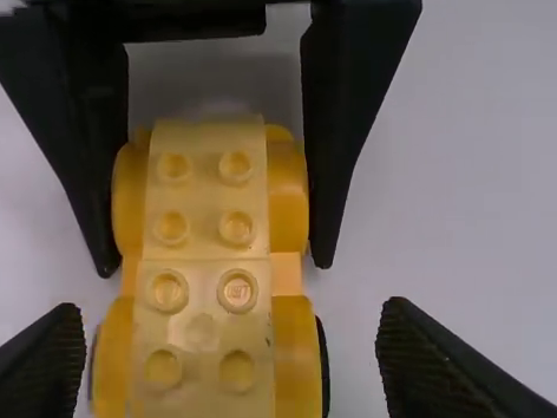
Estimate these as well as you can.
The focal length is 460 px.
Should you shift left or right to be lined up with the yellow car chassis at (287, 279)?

right

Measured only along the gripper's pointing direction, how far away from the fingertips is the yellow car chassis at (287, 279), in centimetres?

2.6 centimetres

